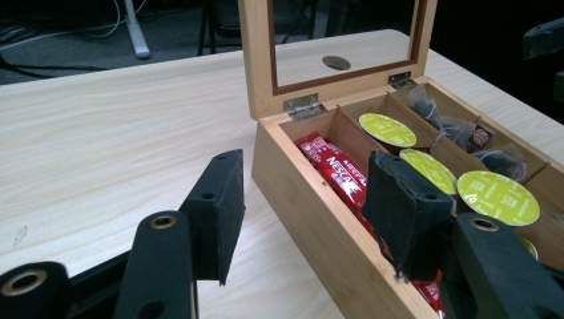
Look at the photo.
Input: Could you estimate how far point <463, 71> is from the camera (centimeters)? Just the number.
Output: 54.5
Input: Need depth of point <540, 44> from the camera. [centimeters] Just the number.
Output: 23.1
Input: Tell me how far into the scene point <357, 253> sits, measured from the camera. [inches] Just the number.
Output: 6.9
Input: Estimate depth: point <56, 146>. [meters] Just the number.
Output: 0.282
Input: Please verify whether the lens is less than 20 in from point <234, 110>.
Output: yes
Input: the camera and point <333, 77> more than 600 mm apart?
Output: no
